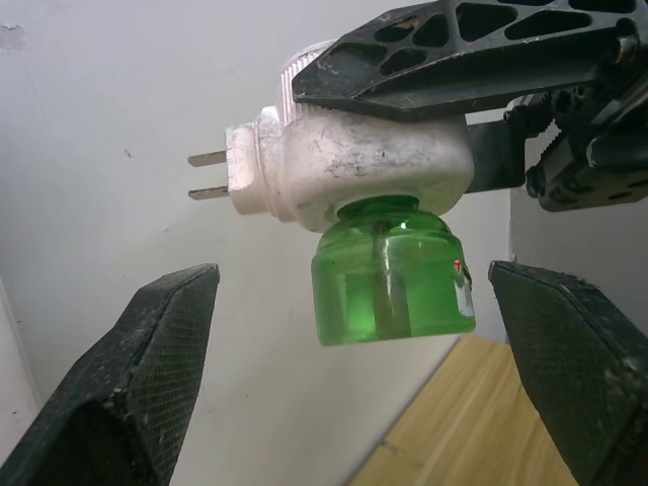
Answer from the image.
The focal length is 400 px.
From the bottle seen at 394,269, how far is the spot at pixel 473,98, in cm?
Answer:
roughly 4.3 centimeters
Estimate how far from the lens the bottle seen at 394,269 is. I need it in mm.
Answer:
roughly 98 millimeters
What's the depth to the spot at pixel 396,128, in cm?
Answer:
roughly 9.5 centimeters
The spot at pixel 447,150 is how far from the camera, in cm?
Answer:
roughly 9.7 centimeters
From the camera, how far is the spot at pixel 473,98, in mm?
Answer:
roughly 87 millimeters
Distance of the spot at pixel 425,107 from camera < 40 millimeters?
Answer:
no
